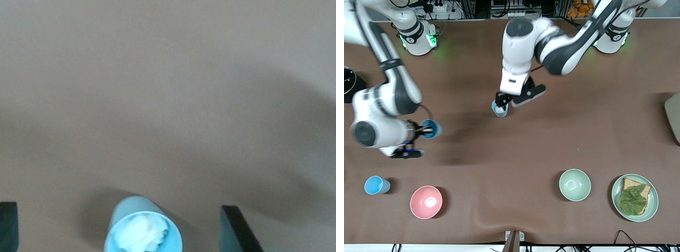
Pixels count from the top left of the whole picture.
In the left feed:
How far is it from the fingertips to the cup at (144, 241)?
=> Close to 246 millimeters.
